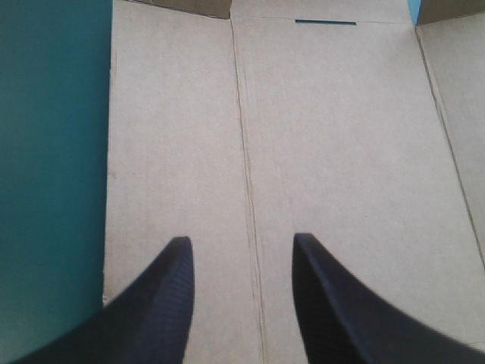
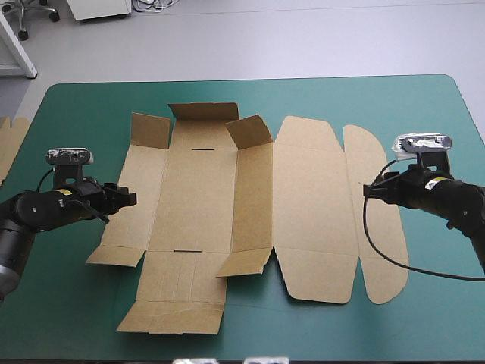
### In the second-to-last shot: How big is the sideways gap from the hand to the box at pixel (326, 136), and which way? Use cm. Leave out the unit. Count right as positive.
+7.0

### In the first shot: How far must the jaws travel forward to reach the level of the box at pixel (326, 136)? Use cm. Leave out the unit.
18.7

